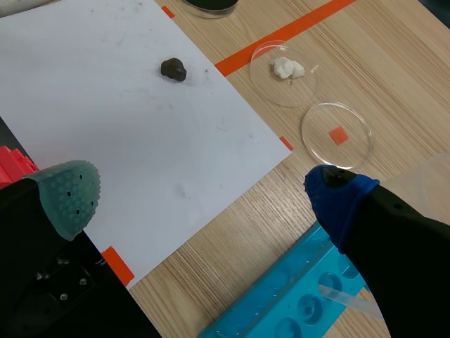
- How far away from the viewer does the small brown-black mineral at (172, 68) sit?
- 30.0 cm.
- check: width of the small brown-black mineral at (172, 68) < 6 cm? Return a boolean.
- true
